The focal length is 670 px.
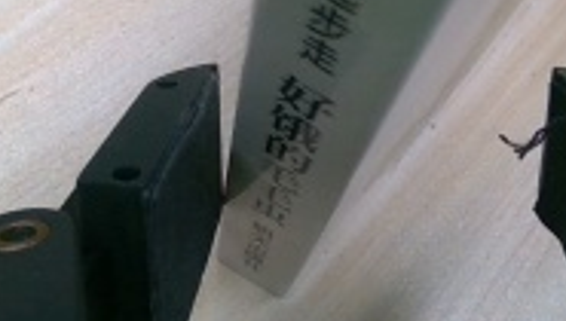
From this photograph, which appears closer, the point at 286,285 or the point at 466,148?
the point at 286,285

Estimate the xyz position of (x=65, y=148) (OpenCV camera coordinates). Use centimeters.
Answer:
(-4.4, -0.3, 14.1)

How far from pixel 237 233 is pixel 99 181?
0.04 meters

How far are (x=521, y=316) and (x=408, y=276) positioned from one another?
25 mm

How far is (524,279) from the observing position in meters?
0.14

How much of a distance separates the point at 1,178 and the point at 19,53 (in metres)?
0.03

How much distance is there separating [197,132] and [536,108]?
0.10m

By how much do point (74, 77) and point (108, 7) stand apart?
0.02 m

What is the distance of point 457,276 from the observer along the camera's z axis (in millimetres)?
139

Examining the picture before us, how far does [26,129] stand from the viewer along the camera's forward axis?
0.464 feet

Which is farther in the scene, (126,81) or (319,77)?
(126,81)

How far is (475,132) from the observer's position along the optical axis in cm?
15.4

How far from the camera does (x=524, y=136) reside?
15.5 cm

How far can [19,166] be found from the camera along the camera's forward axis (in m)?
0.14

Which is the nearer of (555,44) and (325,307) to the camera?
(325,307)

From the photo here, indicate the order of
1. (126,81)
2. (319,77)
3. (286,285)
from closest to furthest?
(319,77), (286,285), (126,81)

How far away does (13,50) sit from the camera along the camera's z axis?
5.84 inches

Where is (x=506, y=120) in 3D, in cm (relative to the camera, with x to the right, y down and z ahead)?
(5.4, -1.0, 15.6)

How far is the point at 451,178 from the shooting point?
148mm

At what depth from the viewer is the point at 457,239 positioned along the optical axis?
5.61 inches

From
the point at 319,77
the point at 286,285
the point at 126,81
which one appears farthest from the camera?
the point at 126,81

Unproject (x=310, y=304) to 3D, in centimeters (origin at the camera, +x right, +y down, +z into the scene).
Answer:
(0.6, 2.8, 13.4)
